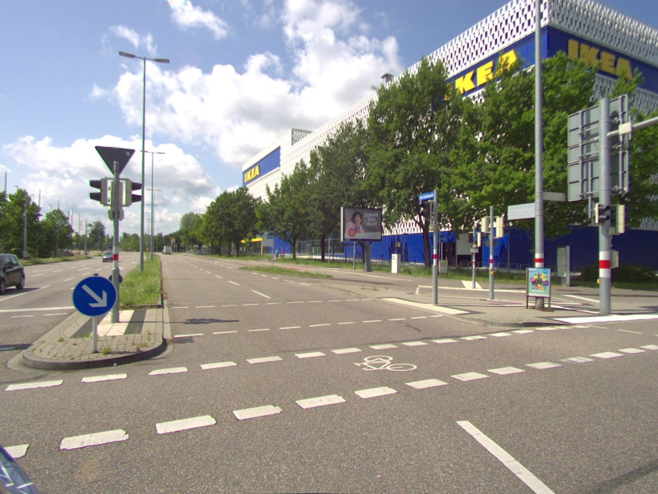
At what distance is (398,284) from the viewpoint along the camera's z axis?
28042mm

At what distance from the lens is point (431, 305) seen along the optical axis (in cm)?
1560

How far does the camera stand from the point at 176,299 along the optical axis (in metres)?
16.4

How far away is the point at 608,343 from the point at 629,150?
22.3 feet

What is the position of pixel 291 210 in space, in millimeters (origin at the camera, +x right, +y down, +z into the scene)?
(-5184, -4900, 56419)

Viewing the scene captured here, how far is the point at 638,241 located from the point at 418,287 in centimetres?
3785

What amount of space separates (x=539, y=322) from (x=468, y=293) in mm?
12257

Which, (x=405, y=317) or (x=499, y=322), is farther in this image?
(x=405, y=317)

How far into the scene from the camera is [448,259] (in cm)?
5950

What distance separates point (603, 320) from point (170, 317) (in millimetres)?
12825

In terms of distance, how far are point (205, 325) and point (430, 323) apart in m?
5.88

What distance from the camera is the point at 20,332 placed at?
31.8 feet

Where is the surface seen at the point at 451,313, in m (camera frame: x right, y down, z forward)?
(3.78, 1.99, 12.76)

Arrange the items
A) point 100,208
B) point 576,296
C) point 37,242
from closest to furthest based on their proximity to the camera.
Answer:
1. point 100,208
2. point 576,296
3. point 37,242

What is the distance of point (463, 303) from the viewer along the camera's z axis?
1744cm

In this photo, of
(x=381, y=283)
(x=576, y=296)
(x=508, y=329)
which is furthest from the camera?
(x=381, y=283)

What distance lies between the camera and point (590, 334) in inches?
389

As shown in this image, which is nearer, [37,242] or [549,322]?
[549,322]

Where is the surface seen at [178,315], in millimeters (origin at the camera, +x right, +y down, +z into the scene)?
(-4507, 1995, 12160)

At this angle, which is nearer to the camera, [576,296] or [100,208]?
[100,208]

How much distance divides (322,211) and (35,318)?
37287 millimetres

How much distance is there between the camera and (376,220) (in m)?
35.5

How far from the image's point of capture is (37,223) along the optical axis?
205ft
